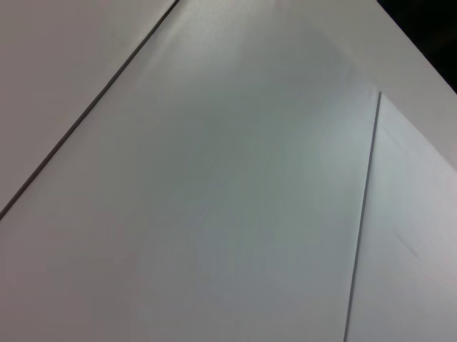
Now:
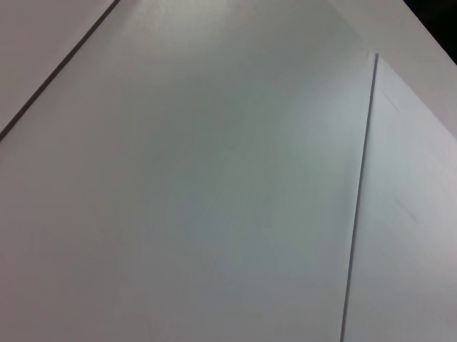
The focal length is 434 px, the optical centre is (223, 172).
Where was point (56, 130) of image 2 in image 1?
[79, 171]
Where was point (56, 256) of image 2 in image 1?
[76, 288]
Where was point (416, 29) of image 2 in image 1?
[421, 65]
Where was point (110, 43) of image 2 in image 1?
[129, 91]
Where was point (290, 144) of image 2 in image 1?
[294, 181]
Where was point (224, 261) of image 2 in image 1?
[229, 293]
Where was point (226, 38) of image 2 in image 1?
[235, 81]
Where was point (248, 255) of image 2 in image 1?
[251, 288]
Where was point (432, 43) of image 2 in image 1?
[436, 79]
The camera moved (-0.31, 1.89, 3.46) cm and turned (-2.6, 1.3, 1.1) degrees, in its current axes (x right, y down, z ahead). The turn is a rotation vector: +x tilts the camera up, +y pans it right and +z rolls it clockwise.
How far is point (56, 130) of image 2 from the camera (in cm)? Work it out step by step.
In image 1: (79, 171)
Lens distortion: small
Corrected for the turn = (79, 171) rotated by (2.6, -1.3, -1.1) degrees = (68, 154)
Shift in y = 154 − 130 = 24 px
Pixels from centre = 154 − 172 = -18 px
Depth = (focal length × move down − pixels from centre × move ahead) / shift = (434 × 1.89 − (-18) × 3.46) / 24 = (820.26 − (-62.28)) / 24 = 882.54 / 24 = 36.8 cm
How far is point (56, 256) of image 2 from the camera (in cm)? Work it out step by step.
In image 1: (76, 288)
Lens distortion: small
Corrected for the turn = (76, 288) rotated by (2.6, -1.3, -1.1) degrees = (69, 271)
Shift in y = 271 − 256 = 15 px
Pixels from centre = 271 − 172 = 99 px
Depth = (focal length × move down − pixels from centre × move ahead) / shift = (434 × 1.89 − 99 × 3.46) / 15 = (820.26 − 342.54) / 15 = 477.72 / 15 = 31.8 cm
